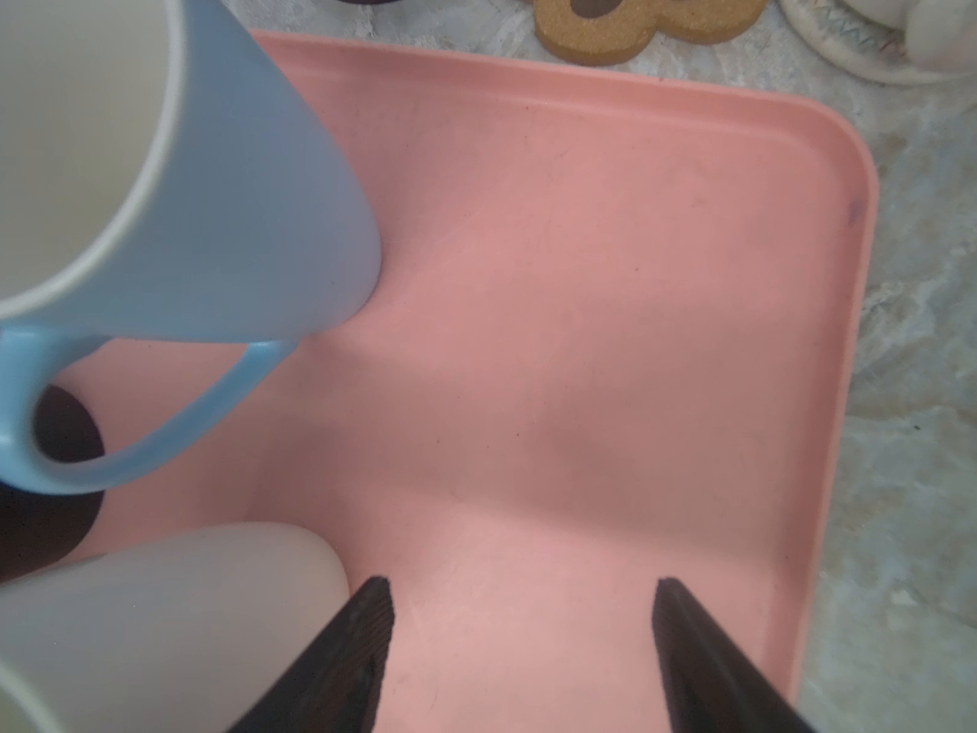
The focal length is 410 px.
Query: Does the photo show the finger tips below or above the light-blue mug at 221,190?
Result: The finger tips appear below the light-blue mug at 221,190 in the photo.
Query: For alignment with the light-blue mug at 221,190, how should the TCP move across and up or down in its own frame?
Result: Move the gripper 0.065 metres left and 0.080 metres up.
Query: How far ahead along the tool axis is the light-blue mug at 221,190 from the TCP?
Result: 0.029 metres in the pointing direction.
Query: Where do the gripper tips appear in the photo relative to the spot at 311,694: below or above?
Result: The gripper tips appear above the spot at 311,694 in the photo.
